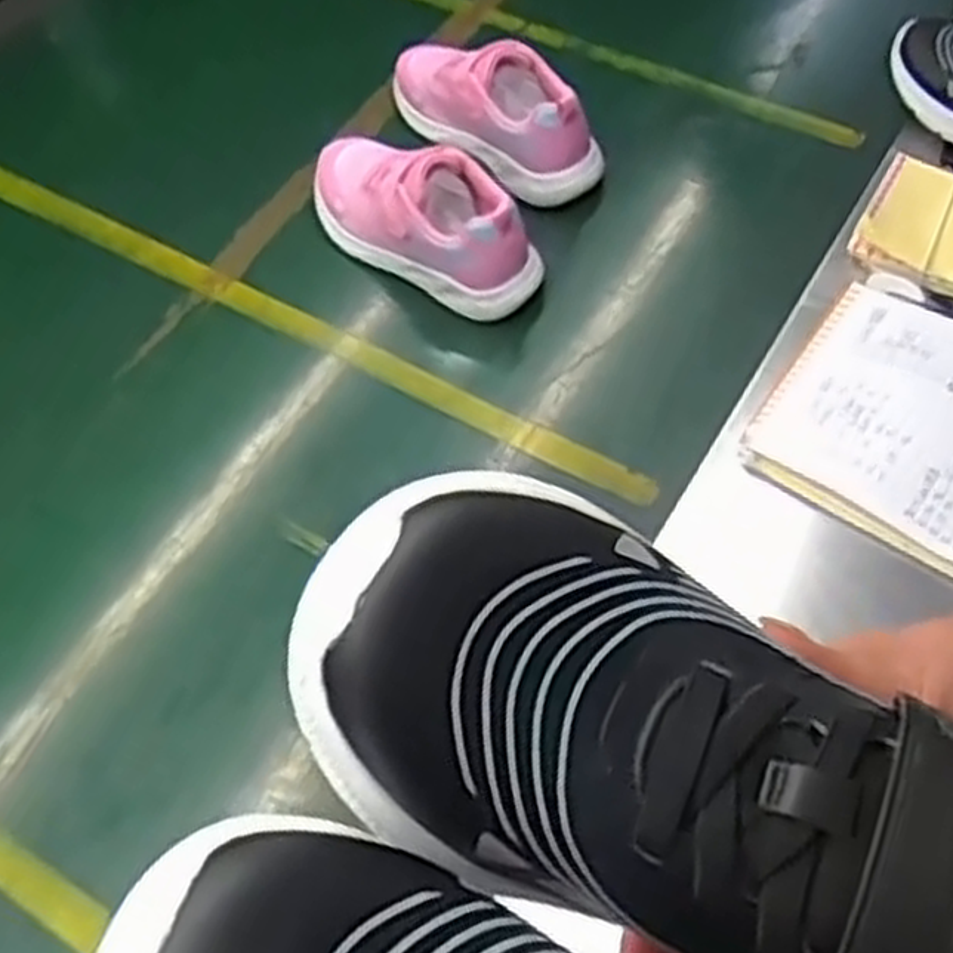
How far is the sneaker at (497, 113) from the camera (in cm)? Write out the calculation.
Opposite edges: (403, 51), (602, 179)
Actual size across the line of sight ≈ 17.9 cm
Size in the image = √((602 − 403)² + (179 − 51)²) = 237 px
Focal length ≈ 1150 px
Depth = focal length × actual size / size in the image = 1150 × 17.9 / 237 = 86.9 cm
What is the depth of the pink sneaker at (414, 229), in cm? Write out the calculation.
Opposite edges: (317, 159), (543, 281)
Actual size across the line of sight ≈ 17.9 cm
Size in the image = √((543 − 317)² + (281 − 159)²) = 257 px
Depth = focal length × actual size / size in the image = 1150 × 17.9 / 257 = 80.1 cm
